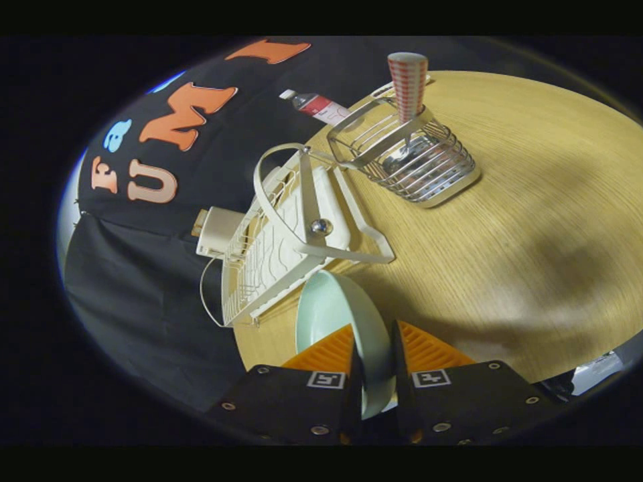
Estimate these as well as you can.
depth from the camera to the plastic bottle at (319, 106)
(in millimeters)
305
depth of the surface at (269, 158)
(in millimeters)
614
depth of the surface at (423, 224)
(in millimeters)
162
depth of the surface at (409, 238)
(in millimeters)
172
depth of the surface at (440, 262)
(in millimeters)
140
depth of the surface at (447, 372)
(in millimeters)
50
